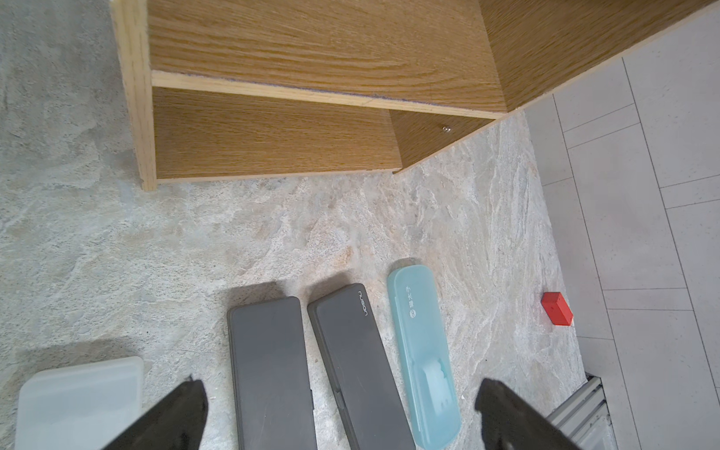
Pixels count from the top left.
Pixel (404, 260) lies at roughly 41.6 centimetres from the camera.
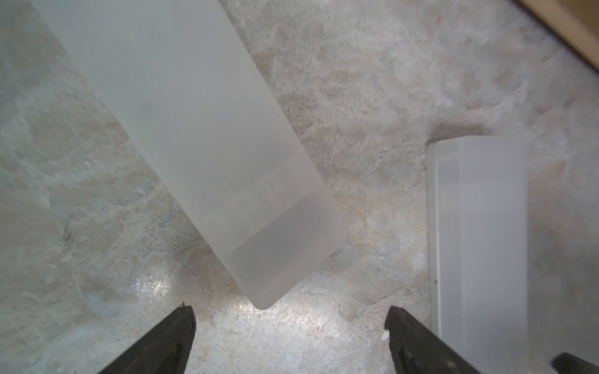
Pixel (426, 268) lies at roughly 16.3 centimetres from the camera.
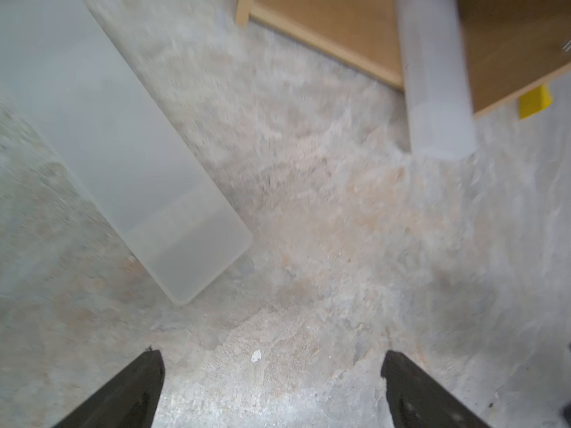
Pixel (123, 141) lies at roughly 16.4 centimetres from the camera.
